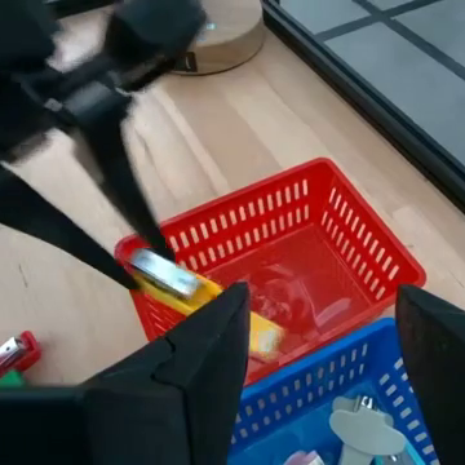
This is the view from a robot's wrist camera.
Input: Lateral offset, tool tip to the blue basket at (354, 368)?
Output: 30 millimeters right, roughly.
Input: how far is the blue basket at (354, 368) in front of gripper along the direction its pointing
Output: 107 millimeters in the pointing direction.
